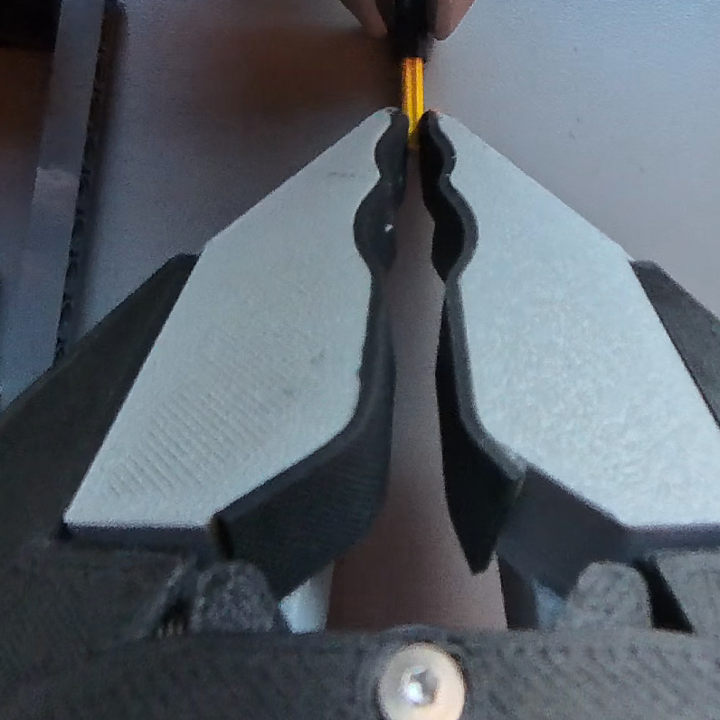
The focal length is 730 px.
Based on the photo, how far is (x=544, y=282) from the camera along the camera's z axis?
9.1 cm

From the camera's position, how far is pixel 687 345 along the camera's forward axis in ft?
0.269

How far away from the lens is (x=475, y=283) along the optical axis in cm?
9.1

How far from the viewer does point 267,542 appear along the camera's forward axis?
73mm

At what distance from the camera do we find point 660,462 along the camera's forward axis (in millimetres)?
72

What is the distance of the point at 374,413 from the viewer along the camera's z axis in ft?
0.256
